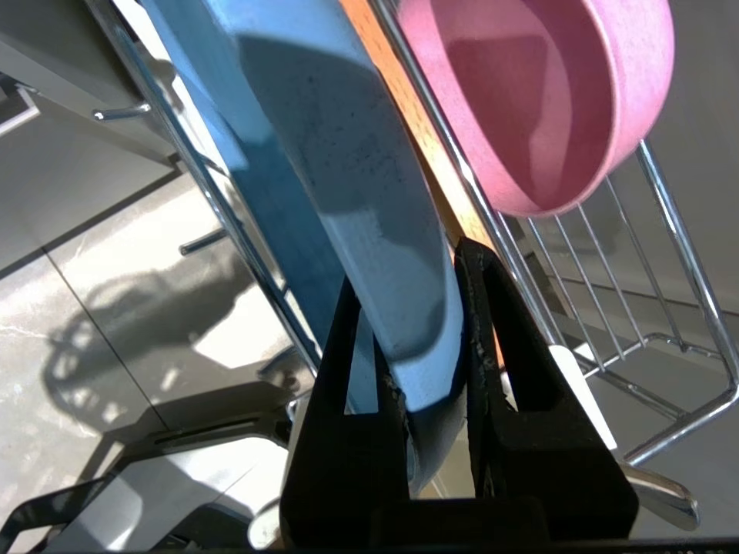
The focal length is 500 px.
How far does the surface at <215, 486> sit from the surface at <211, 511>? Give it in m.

Best guess: 0.031 metres.

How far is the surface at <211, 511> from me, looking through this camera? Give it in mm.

It's roughly 570 millimetres from the lens.

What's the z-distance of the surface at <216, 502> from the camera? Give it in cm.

Its depth is about 56.8 centimetres.

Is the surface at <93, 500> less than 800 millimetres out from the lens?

Yes

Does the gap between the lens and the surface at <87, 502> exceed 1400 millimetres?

No

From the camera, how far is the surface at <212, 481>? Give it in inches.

About 22.2 inches.

